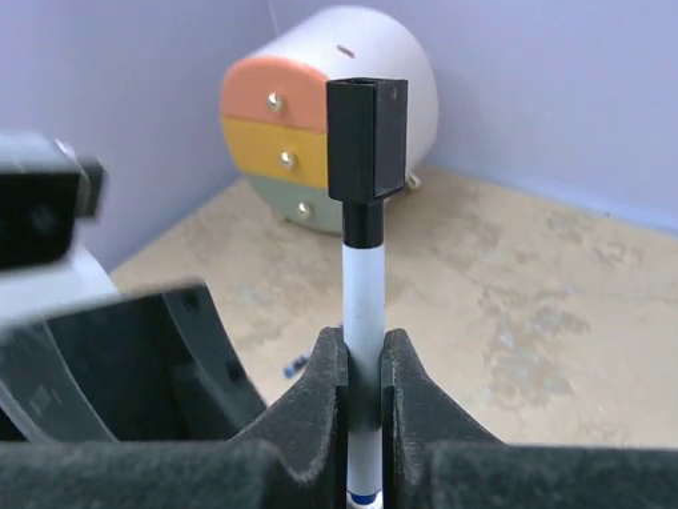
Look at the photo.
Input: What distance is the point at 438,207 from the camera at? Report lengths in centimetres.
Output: 80.1 centimetres
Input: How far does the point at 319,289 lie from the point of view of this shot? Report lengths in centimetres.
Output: 72.5 centimetres
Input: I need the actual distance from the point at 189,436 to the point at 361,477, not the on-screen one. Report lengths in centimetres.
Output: 9.8 centimetres
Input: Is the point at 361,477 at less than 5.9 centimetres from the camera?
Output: Nope
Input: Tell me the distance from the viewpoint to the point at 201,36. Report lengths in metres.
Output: 0.879 metres
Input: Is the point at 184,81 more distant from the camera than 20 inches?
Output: Yep
